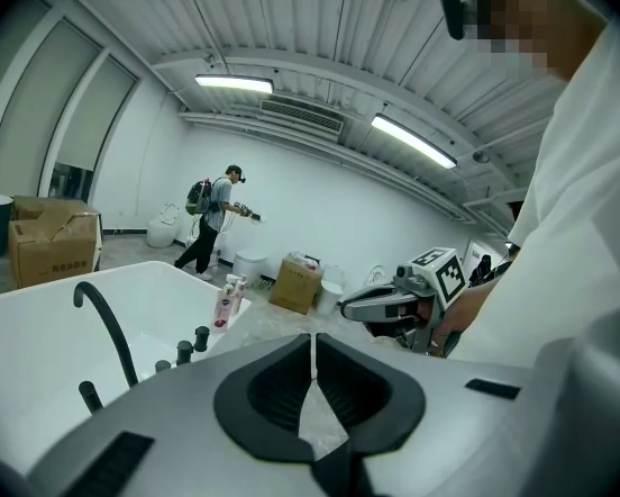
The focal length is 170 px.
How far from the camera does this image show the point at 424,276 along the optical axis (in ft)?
0.69

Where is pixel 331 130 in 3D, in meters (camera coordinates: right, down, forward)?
(0.303, -1.668, 2.132)

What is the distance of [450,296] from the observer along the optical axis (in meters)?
0.19

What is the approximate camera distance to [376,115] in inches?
57.13

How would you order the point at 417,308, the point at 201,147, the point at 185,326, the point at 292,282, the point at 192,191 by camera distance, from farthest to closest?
the point at 201,147
the point at 292,282
the point at 192,191
the point at 185,326
the point at 417,308

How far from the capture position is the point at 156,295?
2.778ft

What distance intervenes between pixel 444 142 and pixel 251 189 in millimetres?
2962

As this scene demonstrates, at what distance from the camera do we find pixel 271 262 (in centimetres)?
286.7

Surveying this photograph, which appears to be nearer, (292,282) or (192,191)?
(192,191)

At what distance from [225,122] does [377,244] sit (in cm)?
344.7

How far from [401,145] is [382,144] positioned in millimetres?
311

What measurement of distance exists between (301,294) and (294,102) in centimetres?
263.1

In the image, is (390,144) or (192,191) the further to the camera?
(390,144)

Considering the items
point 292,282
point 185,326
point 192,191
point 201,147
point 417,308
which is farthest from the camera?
point 201,147

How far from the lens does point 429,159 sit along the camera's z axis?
83.48 inches

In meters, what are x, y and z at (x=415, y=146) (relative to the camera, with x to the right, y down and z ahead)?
(1.224, -1.208, 1.640)

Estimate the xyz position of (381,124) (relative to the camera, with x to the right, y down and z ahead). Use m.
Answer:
(0.761, -1.351, 1.527)

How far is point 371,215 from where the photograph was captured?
2.87 m

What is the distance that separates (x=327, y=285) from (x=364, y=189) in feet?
5.82

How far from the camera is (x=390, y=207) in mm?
2879

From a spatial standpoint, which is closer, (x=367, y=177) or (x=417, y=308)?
(x=417, y=308)

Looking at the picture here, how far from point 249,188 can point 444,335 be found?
10.060 ft

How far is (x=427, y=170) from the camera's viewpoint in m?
2.39
